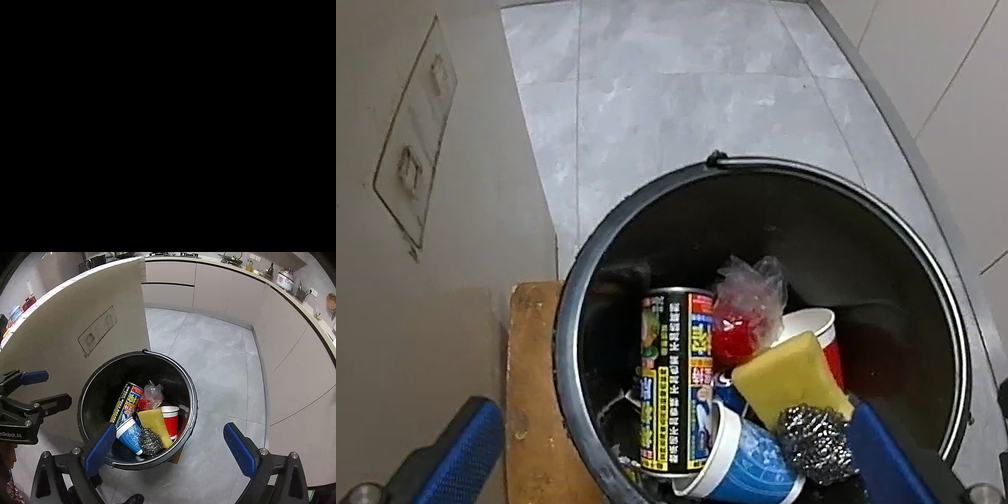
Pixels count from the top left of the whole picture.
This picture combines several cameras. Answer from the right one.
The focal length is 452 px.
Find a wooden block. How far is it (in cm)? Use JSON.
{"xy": [537, 396], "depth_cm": 44.7}
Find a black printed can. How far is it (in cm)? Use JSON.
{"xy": [674, 381], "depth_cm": 29.7}
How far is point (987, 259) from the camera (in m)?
0.913
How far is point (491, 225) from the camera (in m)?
0.474
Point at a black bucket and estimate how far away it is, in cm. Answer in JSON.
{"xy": [953, 307], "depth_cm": 23.9}
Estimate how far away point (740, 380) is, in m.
0.319
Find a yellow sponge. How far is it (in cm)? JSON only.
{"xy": [791, 377], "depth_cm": 31.0}
